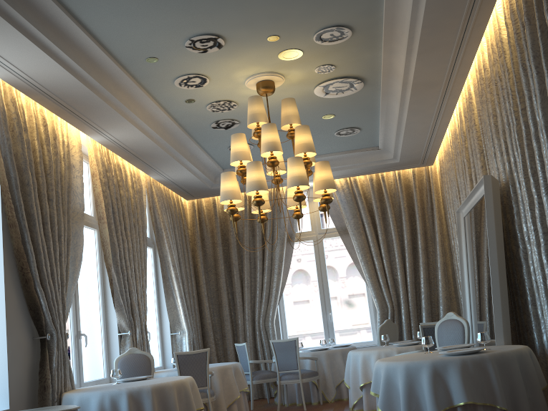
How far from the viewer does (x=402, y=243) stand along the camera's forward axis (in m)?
12.4

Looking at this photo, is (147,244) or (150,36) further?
(147,244)

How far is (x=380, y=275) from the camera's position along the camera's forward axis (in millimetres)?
12024

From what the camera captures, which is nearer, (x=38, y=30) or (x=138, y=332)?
(x=38, y=30)

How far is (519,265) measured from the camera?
6871 millimetres

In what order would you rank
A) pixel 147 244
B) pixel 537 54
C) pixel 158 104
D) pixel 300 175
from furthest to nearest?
pixel 147 244 → pixel 158 104 → pixel 300 175 → pixel 537 54

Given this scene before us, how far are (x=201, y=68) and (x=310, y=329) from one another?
12.8m

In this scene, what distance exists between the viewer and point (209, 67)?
7.44m

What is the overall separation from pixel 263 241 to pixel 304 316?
6.83 m

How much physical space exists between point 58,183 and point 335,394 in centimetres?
558

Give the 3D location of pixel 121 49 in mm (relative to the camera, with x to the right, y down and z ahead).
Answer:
(-1604, -1643, 6740)

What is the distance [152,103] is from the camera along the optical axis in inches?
322

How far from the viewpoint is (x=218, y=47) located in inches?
272

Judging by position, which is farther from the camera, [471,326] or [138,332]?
[138,332]

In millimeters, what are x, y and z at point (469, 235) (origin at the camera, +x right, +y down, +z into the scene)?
(2606, 407, 8457)

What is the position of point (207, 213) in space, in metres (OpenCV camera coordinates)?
(-1.37, 0.17, 13.08)

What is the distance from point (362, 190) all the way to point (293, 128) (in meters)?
5.01

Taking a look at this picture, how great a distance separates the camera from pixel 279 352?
989 centimetres

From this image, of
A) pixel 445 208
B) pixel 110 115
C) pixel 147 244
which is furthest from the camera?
pixel 445 208

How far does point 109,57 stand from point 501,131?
428 centimetres

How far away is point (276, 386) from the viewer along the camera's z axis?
1077cm

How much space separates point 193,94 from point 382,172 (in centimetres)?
544

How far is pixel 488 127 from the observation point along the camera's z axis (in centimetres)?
746
